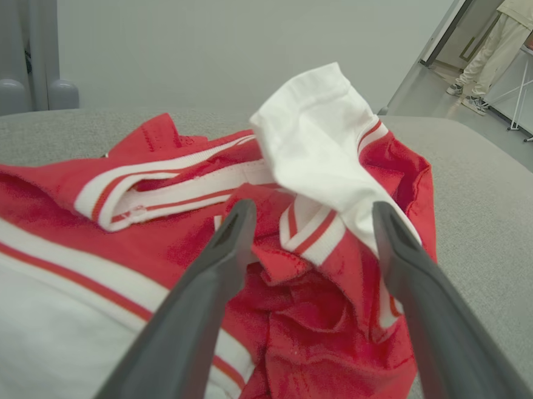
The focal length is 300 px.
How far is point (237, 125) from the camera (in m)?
0.353
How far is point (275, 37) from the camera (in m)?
0.642
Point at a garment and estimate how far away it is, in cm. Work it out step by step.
Location: (484, 71)
Endpoints: (481, 49), (507, 66)
Size in pixels = √((507 - 481)² + (66 - 49)²) = 31 px
Actual size ≈ 29.6 cm
Distance from the camera = focal length · actual size / size in pixels = 300 · 29.6 / 31 = 286.5 cm
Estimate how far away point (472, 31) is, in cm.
352.8
